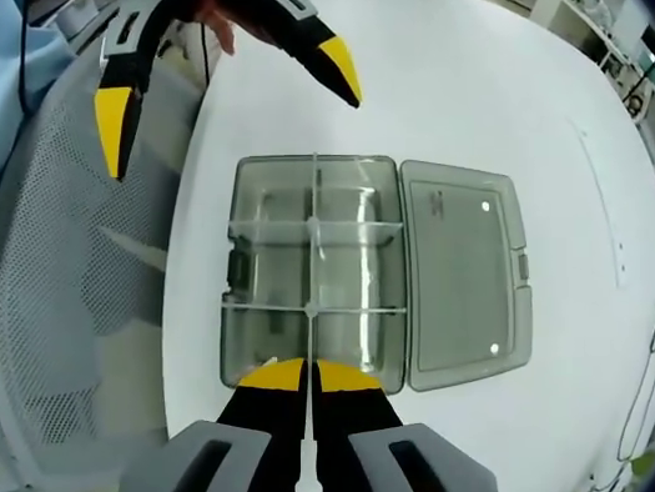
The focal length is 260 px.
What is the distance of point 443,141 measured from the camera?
0.772 ft

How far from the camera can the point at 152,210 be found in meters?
0.226

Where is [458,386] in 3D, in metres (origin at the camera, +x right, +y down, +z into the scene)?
(0.112, 0.117, 0.180)

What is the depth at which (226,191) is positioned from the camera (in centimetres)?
22.3

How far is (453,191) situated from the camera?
0.632ft

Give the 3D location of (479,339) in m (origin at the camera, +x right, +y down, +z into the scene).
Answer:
(0.115, 0.070, 0.167)

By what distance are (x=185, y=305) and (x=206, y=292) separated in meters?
0.024

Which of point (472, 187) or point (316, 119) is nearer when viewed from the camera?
point (472, 187)

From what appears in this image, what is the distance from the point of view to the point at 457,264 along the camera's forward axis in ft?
0.590

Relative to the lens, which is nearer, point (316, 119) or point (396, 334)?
point (396, 334)

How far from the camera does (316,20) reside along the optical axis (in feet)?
0.398

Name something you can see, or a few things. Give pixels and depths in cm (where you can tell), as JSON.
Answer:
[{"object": "thin clear divider", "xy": [312, 314]}, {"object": "mesh chair", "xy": [74, 251]}, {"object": "box", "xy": [266, 351], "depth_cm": 18.8}]

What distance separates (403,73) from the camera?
26.1cm

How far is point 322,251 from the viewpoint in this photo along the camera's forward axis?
0.207m

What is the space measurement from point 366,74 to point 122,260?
1.088 feet

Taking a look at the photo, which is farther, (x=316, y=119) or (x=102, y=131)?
(x=316, y=119)

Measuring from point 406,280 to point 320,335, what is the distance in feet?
0.250

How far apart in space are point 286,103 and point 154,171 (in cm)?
15.7
